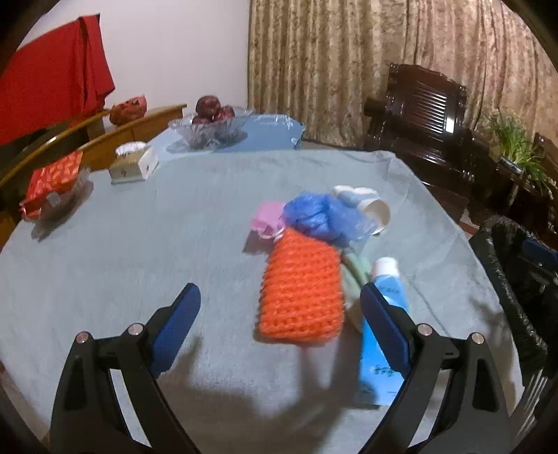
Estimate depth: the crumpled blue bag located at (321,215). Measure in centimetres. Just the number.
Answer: 23.0
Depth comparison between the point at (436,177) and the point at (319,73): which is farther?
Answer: point at (319,73)
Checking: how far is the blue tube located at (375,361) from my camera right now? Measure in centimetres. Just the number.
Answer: 11.8
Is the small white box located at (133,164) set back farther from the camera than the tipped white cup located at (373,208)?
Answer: yep
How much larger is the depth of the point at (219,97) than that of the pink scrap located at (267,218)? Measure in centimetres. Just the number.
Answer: 161.5
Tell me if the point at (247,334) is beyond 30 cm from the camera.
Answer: nope
